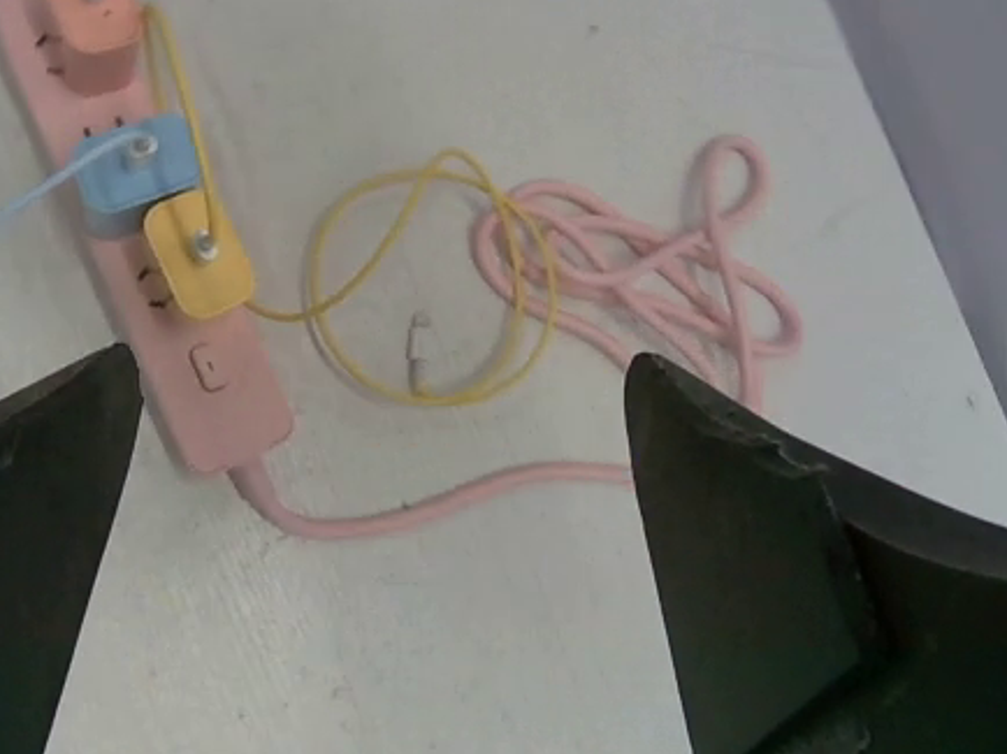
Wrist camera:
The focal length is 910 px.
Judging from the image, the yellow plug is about 4 cm long.
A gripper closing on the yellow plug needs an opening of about 3 cm.
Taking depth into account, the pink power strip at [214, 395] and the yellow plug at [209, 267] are 6 cm apart.
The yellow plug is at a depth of 31 cm.
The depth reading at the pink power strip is 34 cm.
